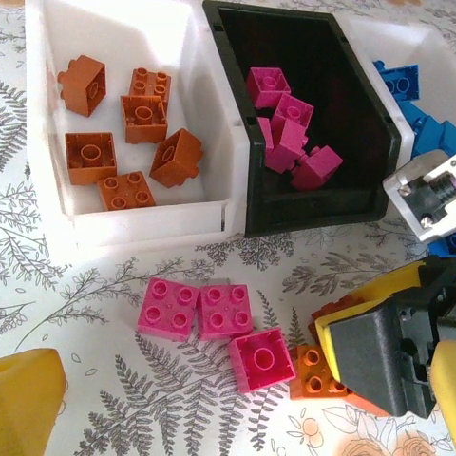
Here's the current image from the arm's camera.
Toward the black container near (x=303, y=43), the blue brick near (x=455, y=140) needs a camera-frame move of 5.1 in left, 3.6 in up and 0.5 in forward.
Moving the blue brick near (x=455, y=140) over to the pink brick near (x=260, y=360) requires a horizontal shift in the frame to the left.
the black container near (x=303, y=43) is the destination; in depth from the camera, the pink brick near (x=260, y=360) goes farther
